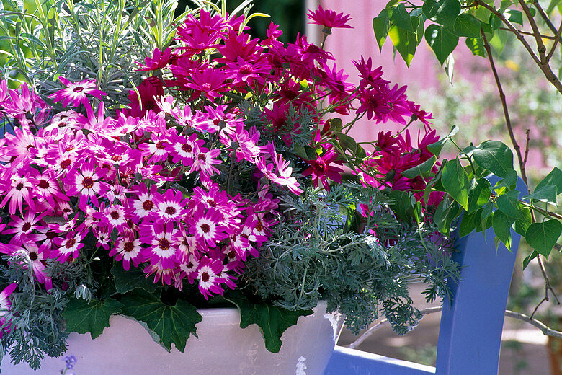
Looking through the camera, the spot at pixel column 52, row 236 is about 115.5 cm away.
The green ivy leaf located at column 266, row 319 sits 115.3 cm from the camera.
The depth of the spot at pixel column 92, row 342 is 116.6 cm.
